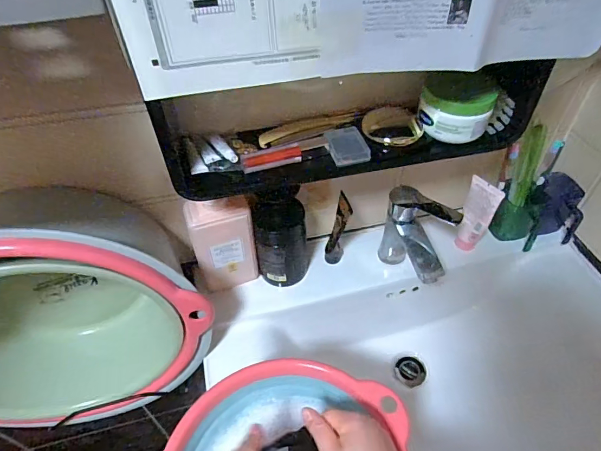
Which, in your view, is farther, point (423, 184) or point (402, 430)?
point (423, 184)

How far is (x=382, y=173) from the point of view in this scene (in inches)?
28.53

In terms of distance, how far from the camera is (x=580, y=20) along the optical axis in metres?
0.383

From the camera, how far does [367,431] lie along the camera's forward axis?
1.359 feet

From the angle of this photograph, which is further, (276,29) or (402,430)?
(402,430)

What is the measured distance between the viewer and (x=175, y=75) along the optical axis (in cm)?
34.5

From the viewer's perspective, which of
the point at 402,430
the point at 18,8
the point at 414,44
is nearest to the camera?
the point at 18,8

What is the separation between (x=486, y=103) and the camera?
501mm

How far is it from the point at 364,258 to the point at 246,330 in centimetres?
25.5

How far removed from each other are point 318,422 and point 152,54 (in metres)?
0.382

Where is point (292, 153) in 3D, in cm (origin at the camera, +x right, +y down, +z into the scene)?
(-0.8, -8.7, 49.8)

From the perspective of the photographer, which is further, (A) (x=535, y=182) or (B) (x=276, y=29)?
(A) (x=535, y=182)

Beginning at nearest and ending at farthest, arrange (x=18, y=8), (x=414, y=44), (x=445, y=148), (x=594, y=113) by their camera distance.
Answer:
(x=18, y=8) → (x=414, y=44) → (x=445, y=148) → (x=594, y=113)

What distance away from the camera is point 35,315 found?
25.85 inches

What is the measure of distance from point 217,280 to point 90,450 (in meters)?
0.858

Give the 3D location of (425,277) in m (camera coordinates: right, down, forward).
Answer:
(0.188, 0.078, 0.603)

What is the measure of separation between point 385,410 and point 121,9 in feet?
1.551

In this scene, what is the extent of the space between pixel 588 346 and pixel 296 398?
0.540 meters

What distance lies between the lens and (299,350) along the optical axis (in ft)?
2.512

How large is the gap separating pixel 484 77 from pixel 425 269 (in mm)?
283

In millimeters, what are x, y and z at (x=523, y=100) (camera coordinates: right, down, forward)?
(285, -159, 506)

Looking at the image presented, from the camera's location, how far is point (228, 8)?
0.323m

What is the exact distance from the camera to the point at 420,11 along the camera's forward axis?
34.7 centimetres
